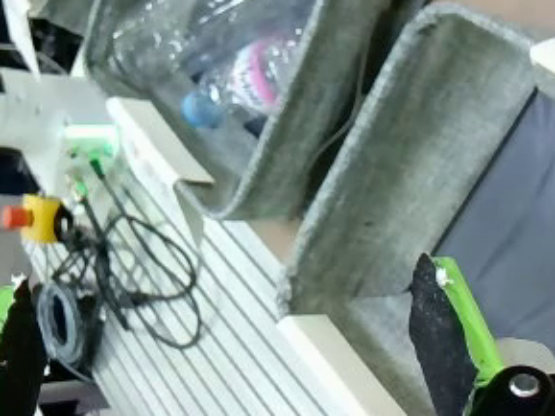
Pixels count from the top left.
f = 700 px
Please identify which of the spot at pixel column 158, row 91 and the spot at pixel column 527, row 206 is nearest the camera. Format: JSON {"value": "spot at pixel column 527, row 206"}
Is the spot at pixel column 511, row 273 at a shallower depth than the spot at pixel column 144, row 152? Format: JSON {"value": true}
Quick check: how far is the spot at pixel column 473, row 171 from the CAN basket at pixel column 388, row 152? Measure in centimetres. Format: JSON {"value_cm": 6.1}
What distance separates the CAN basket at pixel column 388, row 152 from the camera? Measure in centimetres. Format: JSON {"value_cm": 41.9}
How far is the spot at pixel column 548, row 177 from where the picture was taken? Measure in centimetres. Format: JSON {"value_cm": 40.1}
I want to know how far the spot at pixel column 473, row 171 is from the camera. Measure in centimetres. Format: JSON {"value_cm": 43.4}
